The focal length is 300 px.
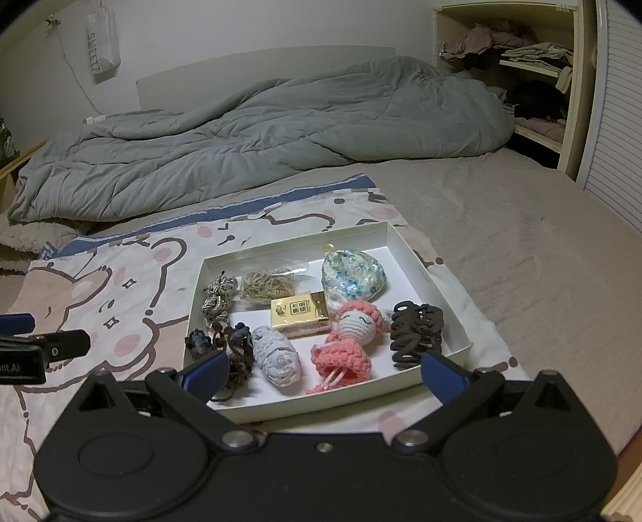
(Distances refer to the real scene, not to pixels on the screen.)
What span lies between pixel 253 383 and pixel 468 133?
38.92 inches

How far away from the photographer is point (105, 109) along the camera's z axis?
90.0cm

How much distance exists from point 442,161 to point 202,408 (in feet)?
3.174

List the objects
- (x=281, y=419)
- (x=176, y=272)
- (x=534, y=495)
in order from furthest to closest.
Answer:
1. (x=176, y=272)
2. (x=281, y=419)
3. (x=534, y=495)

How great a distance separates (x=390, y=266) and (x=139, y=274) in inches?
18.69

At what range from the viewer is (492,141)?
2.854 feet

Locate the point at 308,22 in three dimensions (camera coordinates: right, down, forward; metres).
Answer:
(-0.082, -1.095, 0.927)

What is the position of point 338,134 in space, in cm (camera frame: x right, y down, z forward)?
(3.2, -42.4, 80.8)

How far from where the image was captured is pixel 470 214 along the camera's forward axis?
0.612 metres

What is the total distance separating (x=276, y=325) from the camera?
367mm

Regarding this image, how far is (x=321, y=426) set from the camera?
0.942 feet

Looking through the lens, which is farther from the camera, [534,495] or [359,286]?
[359,286]

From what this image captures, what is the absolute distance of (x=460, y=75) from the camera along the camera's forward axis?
1.115 metres

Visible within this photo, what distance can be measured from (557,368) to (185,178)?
0.925 meters

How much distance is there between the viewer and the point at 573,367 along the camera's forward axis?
0.983ft

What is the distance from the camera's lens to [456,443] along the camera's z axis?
5.0 cm

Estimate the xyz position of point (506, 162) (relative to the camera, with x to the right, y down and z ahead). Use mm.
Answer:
(608, -397, 832)

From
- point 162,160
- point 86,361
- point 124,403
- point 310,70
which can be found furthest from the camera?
point 310,70

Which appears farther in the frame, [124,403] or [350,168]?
[350,168]

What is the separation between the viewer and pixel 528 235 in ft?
1.751

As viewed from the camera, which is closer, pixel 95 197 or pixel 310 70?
pixel 95 197

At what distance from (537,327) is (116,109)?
1610 millimetres

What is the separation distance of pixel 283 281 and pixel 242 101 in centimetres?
91.7
